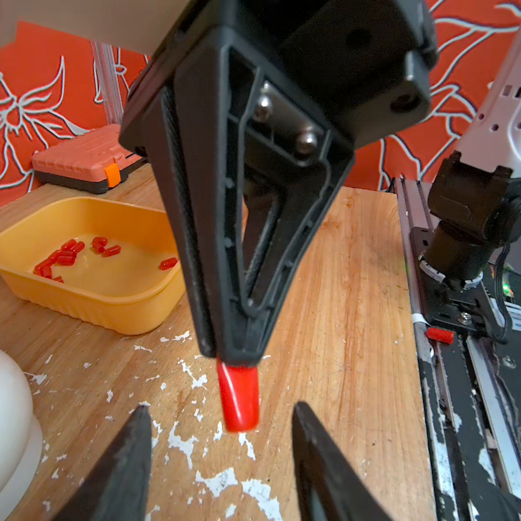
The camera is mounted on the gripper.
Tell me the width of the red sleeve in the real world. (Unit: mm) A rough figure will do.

12

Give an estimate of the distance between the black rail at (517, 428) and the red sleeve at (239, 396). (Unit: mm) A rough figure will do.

313

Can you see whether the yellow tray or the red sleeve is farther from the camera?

yellow tray

